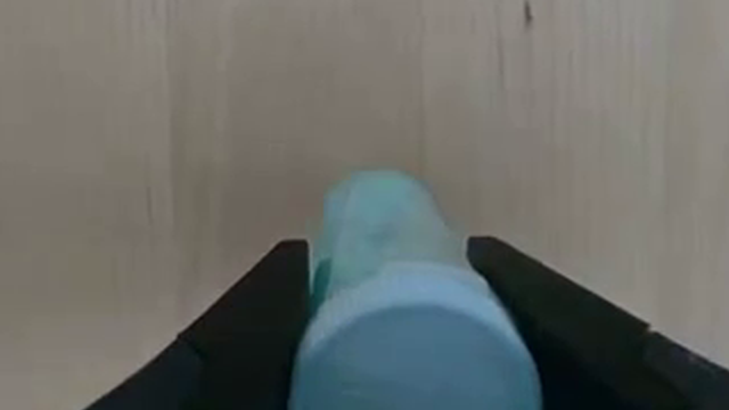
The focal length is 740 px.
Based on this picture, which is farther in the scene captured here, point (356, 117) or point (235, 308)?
point (356, 117)

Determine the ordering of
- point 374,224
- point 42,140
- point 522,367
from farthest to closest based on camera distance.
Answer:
point 42,140 > point 374,224 > point 522,367

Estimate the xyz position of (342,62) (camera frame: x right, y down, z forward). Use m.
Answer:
(-0.004, -0.027, 0.136)

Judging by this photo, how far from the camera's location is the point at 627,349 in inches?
2.86

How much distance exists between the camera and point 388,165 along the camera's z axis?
0.460ft

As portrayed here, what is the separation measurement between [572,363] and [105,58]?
100 mm

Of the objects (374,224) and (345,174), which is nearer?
(374,224)

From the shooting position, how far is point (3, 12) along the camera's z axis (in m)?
0.130

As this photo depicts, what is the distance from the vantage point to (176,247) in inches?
5.50

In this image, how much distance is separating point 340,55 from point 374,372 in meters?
0.075

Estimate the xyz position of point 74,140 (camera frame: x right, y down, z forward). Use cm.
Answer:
(-5.5, -1.2, 13.5)

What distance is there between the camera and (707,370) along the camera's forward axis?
70 millimetres

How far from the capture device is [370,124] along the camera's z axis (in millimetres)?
139

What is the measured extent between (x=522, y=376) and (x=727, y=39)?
9.7 cm

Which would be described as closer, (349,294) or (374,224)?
(349,294)

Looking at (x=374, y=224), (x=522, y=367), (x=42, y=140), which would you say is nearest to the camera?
(x=522, y=367)

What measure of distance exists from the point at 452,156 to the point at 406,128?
1.0cm

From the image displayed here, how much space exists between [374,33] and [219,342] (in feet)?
0.262

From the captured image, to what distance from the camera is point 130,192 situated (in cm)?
13.7

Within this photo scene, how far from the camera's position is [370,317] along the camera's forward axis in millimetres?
75

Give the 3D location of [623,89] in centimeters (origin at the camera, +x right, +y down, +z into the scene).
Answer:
(4.9, -2.2, 14.1)

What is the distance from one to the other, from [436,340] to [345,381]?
0.010 m

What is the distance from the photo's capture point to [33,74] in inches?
5.20
